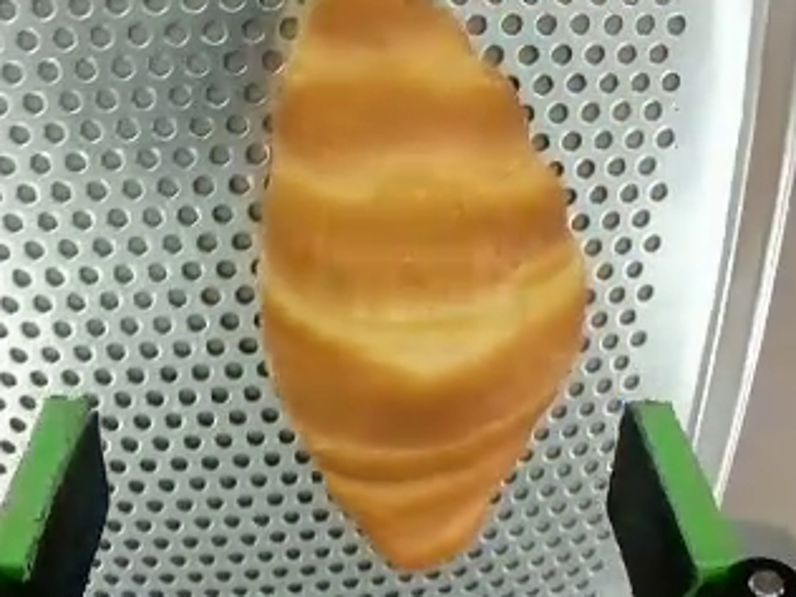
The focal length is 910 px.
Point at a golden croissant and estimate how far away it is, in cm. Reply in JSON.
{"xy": [416, 260], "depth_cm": 16.3}
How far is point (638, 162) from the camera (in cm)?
21.2
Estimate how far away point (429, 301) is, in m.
0.163
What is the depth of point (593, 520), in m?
0.250
